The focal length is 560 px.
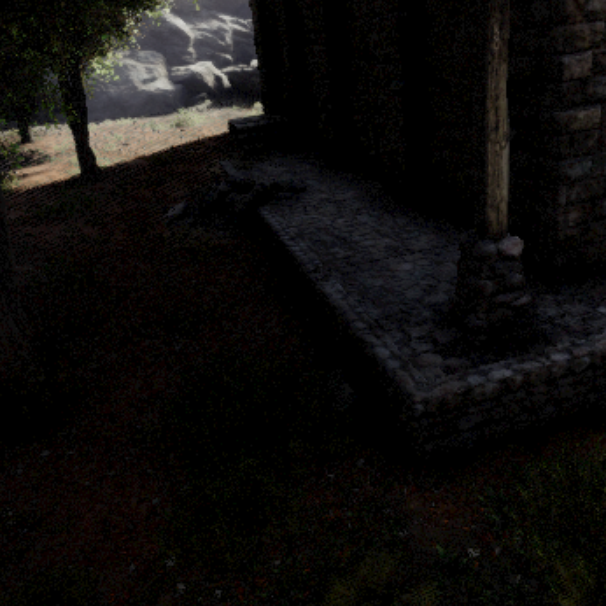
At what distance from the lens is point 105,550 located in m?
5.49

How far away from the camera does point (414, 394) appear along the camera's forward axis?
19.0 feet

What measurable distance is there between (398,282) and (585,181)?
298 cm

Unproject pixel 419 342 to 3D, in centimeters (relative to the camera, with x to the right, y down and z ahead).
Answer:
(144, 43, 691)

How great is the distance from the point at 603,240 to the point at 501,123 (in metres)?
3.09

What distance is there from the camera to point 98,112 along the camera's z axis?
29021 millimetres

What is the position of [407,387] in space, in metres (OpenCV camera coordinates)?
(1.10, 0.83, 5.92)

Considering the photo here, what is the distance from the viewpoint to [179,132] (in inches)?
957

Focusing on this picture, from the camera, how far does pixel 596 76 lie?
6656 millimetres

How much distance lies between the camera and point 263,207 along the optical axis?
42.6ft

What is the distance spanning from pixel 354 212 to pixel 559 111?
581cm

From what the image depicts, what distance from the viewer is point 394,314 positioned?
7.64m

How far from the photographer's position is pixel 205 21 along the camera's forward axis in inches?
1338

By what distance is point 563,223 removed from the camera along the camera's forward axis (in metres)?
7.44

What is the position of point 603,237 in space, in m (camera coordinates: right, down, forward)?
(4.27, -0.97, 7.72)
